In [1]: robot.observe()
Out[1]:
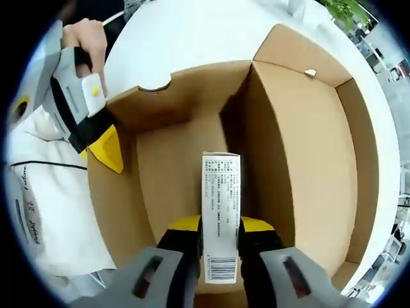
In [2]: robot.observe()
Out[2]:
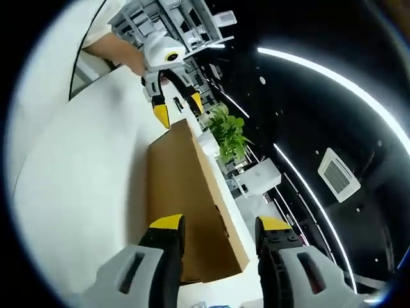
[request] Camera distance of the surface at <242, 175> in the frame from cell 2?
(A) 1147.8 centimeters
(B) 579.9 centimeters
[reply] B
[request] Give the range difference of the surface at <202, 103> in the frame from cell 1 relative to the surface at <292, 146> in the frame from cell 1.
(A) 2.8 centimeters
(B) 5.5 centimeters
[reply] B
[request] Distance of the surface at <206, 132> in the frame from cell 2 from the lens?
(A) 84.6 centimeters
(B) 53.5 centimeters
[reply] A
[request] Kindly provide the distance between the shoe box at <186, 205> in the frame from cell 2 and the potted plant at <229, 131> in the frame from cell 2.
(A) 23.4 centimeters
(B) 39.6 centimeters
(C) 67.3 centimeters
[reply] C
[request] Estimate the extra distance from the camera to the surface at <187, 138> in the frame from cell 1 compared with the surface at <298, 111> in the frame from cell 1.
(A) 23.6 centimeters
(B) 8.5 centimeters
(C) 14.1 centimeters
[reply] B
